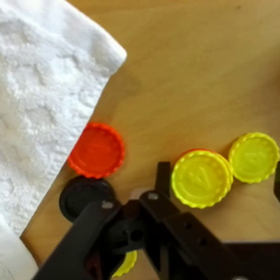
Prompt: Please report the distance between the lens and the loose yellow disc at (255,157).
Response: Approximately 172mm

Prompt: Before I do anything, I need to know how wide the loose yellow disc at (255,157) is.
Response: Approximately 31mm

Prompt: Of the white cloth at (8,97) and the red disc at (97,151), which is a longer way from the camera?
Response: The red disc

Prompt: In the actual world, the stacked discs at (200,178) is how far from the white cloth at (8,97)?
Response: Approximately 105mm

